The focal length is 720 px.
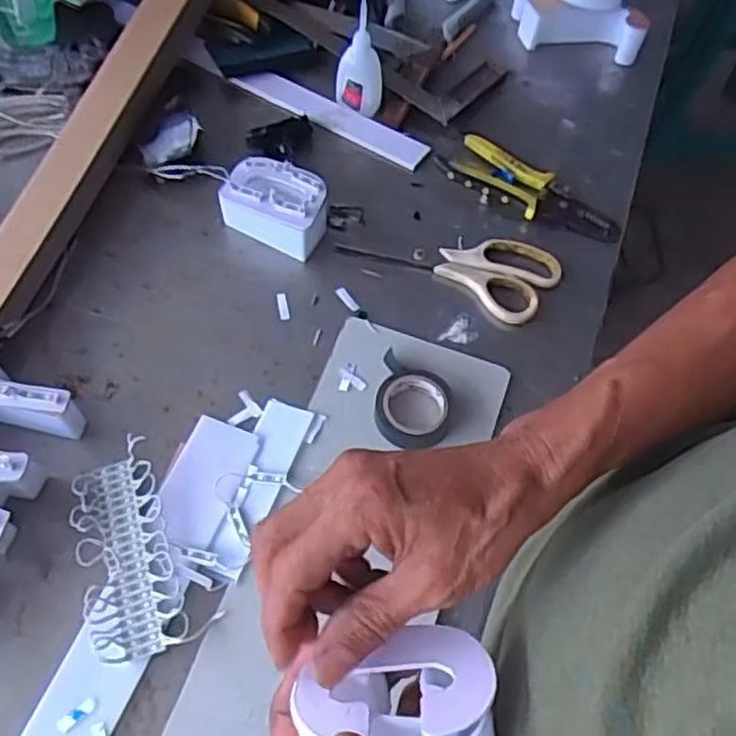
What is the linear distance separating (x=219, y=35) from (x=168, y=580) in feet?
1.738

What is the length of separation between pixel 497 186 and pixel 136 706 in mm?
499

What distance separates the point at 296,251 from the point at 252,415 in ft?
0.501

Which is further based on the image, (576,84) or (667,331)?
(576,84)

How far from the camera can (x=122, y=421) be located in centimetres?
55.2

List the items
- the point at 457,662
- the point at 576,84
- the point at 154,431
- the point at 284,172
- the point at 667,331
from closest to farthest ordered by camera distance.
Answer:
the point at 457,662 < the point at 667,331 < the point at 154,431 < the point at 284,172 < the point at 576,84

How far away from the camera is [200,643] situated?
0.469 m

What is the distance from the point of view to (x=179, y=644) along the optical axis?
0.462 meters

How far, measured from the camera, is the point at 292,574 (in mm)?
297

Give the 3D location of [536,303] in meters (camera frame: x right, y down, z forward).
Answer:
(0.139, -0.053, 0.598)

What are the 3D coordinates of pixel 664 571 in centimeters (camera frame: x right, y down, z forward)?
(10.8, 7.4, 26.2)

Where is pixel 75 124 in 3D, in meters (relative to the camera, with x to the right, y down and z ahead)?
(-0.258, -0.215, 0.640)

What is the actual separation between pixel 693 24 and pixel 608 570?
1.587 metres

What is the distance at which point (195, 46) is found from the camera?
719 mm

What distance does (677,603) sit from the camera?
262 millimetres

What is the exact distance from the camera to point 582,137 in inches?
28.03

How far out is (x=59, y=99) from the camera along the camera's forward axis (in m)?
0.670

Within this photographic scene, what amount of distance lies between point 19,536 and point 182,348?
0.177 metres

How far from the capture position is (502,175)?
2.202 ft

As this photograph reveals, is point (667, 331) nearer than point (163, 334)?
Yes

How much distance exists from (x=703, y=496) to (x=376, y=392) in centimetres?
29.8

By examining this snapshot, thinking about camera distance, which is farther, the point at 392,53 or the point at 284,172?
the point at 392,53

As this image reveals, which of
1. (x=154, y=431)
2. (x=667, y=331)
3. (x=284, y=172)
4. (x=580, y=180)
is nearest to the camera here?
(x=667, y=331)
